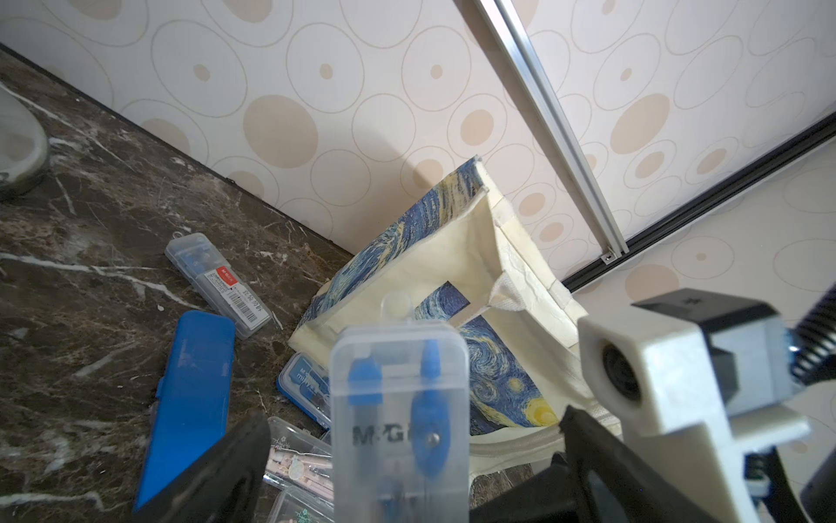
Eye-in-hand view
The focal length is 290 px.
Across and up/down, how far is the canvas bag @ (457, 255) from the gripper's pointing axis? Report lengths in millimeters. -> 42 mm to the right / 38 mm down.
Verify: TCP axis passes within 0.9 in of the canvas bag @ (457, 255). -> No.
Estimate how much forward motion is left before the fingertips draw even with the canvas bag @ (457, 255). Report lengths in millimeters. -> 199 mm.
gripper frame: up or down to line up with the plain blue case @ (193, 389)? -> Down.
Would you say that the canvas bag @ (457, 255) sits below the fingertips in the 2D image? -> No.
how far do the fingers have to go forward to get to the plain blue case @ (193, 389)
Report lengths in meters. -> 0.117 m.
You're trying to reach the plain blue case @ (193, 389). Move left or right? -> Left.
